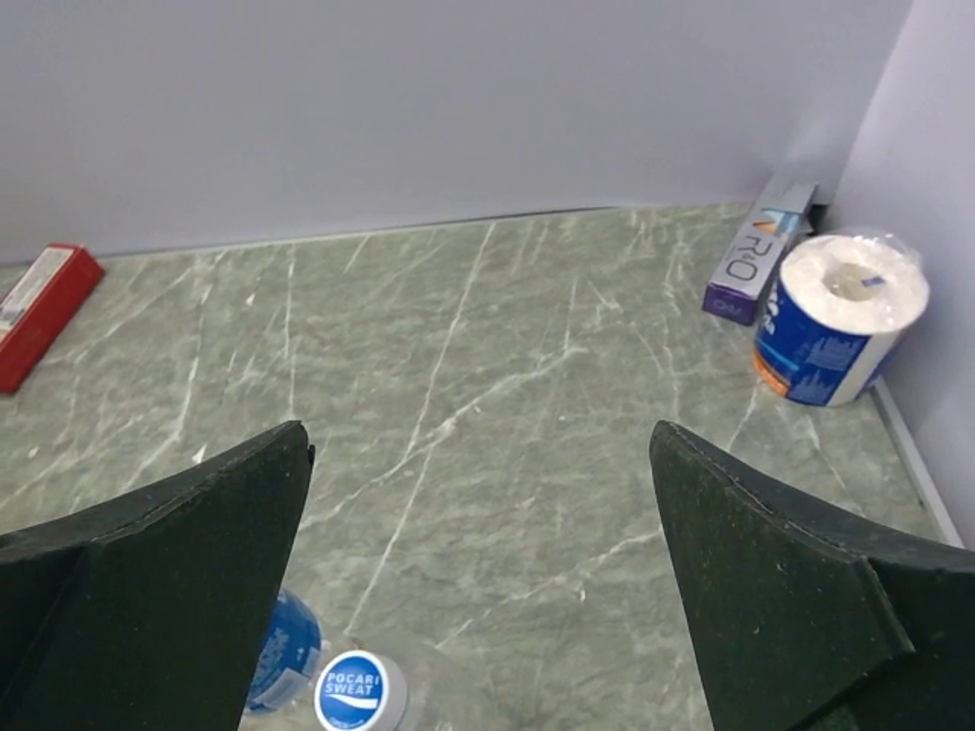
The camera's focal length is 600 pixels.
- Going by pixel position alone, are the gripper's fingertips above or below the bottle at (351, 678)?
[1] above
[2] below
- 1
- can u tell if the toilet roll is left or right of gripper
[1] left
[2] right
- 2
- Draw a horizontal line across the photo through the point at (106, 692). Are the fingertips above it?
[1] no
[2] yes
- 2
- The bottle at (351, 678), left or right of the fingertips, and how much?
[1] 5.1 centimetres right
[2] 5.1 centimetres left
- 2
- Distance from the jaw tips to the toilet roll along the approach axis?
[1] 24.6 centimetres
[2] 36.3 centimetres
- 1
